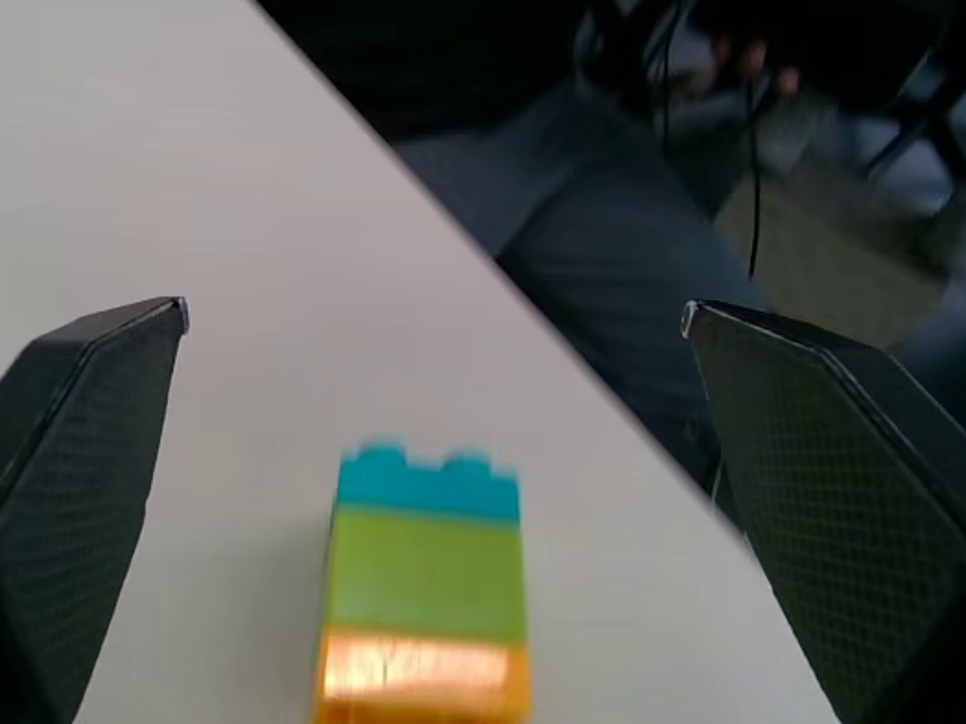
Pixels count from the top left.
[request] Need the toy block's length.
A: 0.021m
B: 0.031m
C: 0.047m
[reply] B
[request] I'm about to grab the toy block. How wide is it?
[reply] 0.017m.
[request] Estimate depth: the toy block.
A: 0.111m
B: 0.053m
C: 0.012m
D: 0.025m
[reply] A
